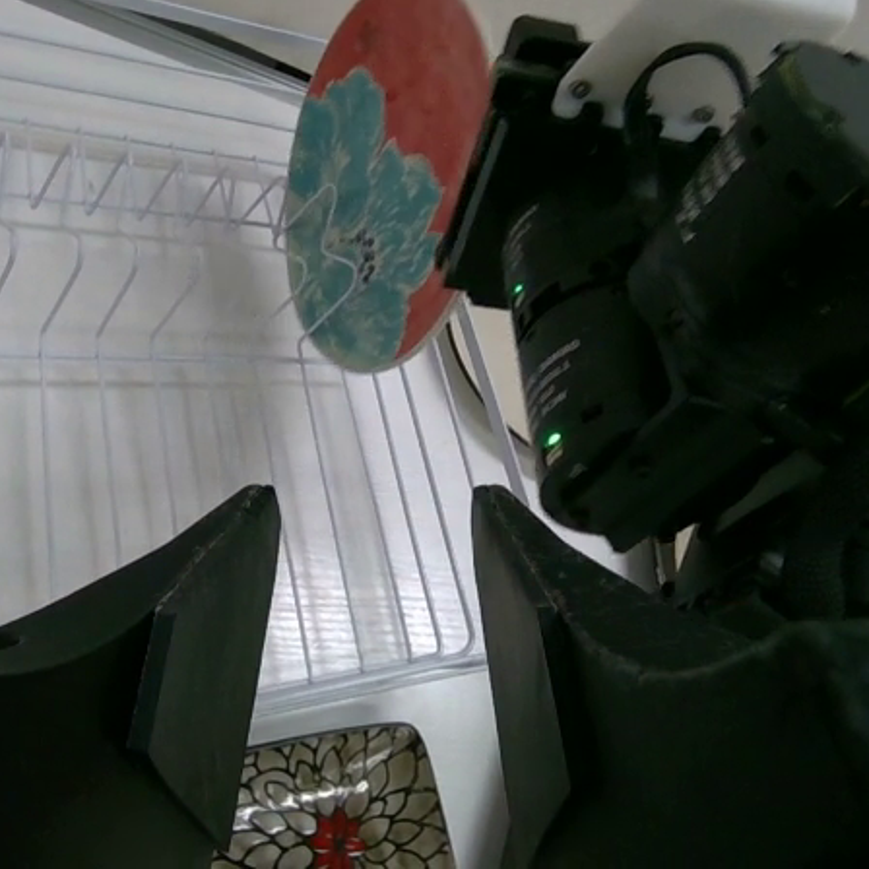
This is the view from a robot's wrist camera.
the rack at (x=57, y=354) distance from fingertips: 33.5cm
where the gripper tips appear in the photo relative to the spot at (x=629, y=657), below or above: above
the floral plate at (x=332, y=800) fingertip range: 28.5cm
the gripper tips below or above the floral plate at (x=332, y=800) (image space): above
